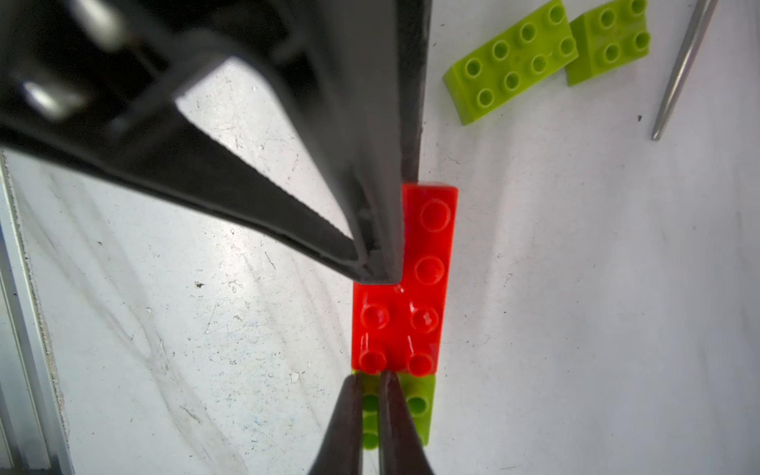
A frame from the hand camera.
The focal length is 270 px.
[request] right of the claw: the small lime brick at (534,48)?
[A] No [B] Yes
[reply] [B]
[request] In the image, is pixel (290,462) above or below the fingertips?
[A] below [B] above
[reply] [A]
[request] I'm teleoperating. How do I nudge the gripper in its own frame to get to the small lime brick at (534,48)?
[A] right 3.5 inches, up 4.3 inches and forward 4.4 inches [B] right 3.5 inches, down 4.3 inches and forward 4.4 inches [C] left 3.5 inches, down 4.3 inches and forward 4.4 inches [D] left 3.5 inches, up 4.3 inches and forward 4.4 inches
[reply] [A]
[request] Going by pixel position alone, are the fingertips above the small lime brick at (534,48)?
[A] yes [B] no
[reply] [B]
